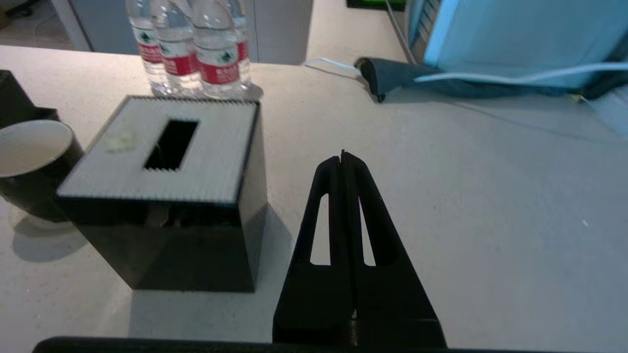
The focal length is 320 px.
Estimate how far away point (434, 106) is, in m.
0.593
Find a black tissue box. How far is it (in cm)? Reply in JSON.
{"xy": [162, 190], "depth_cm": 22.3}
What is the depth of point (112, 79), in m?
0.607
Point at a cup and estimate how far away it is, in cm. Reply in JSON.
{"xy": [40, 147], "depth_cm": 37.0}
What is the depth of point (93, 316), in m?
0.307
